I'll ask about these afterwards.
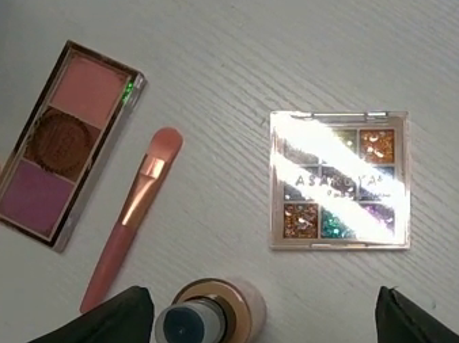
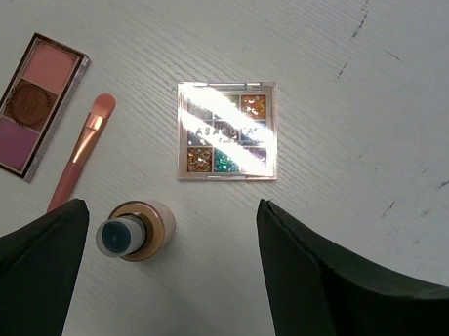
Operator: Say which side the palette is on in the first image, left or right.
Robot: right
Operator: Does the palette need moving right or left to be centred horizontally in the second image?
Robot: right
